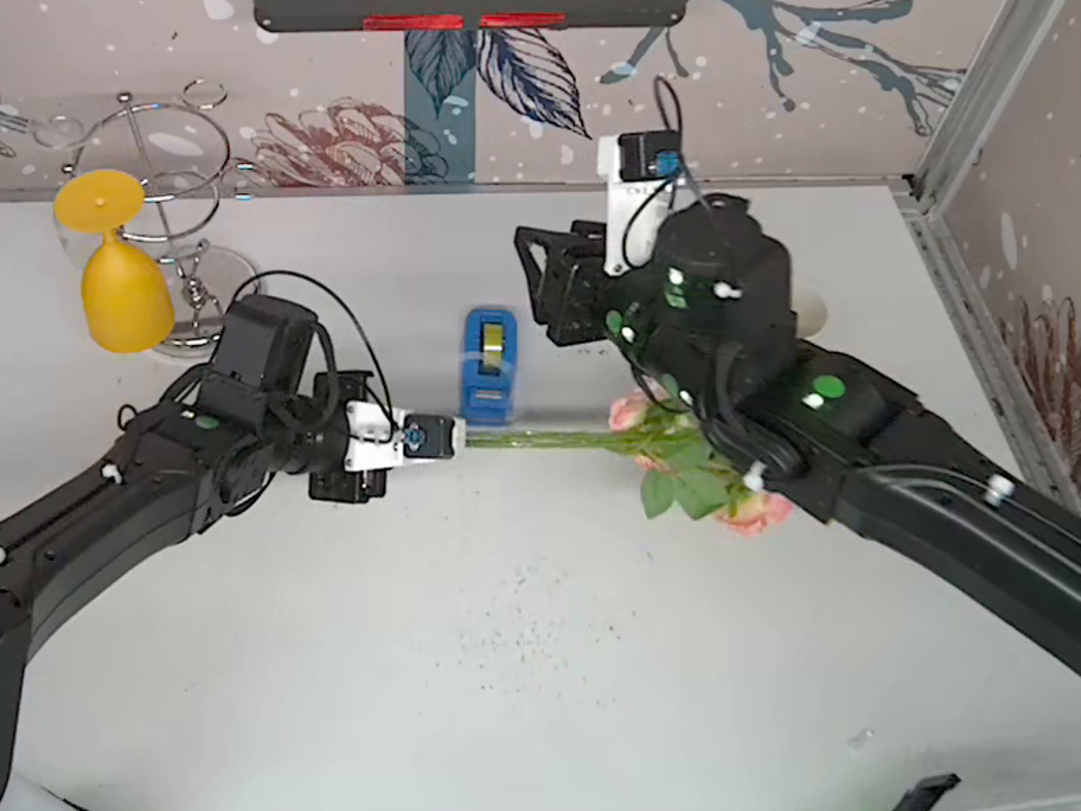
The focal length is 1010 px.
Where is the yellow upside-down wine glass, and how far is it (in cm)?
(127, 299), 93.9 cm
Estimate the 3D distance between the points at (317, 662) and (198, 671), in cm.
10.5
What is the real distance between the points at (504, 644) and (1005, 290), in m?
0.710
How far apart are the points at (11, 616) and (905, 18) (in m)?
1.064
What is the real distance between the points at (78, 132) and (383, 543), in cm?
48.6
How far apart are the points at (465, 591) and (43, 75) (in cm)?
73.0
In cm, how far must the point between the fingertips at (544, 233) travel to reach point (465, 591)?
35.8
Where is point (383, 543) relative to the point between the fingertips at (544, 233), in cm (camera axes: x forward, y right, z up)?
18.8, -12.3, -28.1
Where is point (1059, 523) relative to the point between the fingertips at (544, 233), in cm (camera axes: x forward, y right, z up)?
-27.4, 20.4, -15.0
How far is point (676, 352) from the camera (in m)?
0.600
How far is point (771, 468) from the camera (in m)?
0.539
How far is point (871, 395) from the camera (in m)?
0.546
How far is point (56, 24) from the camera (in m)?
1.103
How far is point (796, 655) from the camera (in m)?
0.872
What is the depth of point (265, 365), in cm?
69.0
